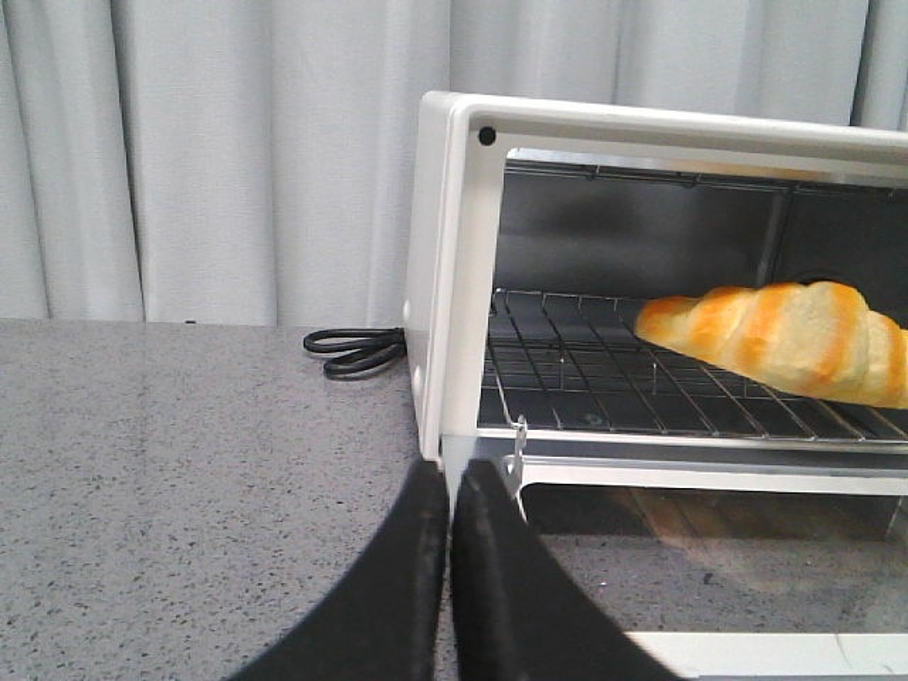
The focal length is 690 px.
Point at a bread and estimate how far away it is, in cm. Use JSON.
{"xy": [812, 339], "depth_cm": 33.8}
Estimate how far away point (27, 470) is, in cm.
38.7
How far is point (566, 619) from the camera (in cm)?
6.5
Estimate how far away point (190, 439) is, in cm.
43.2
